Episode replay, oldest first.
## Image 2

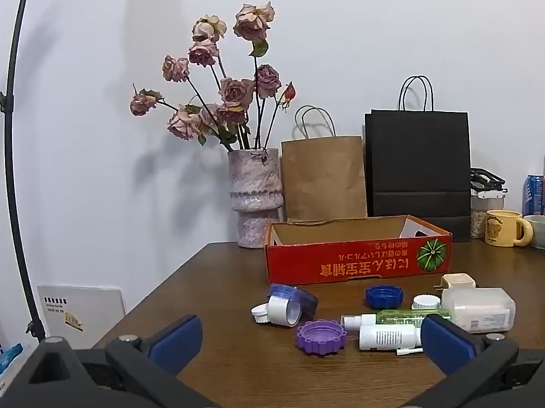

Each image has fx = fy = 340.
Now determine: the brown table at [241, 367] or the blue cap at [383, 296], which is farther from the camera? I think the blue cap.
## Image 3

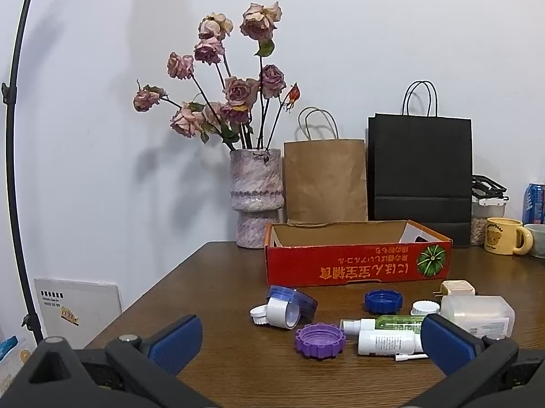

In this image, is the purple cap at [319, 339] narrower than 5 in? yes
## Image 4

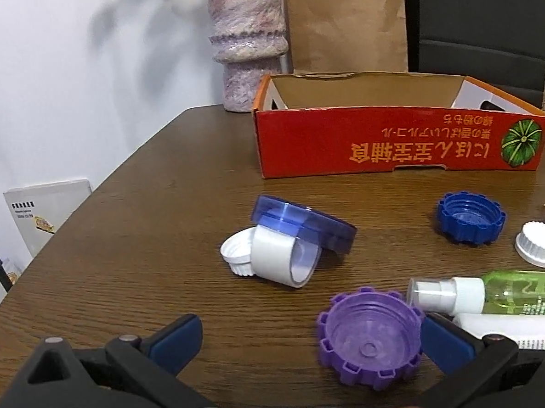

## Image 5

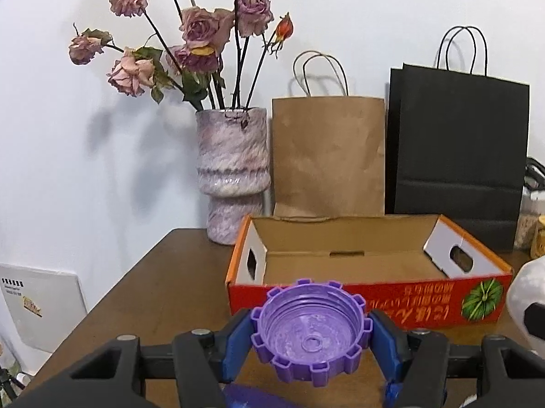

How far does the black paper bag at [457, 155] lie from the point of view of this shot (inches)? Somewhere near 21.4 in.
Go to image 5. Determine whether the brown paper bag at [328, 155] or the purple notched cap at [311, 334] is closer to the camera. The purple notched cap, by the look of it.
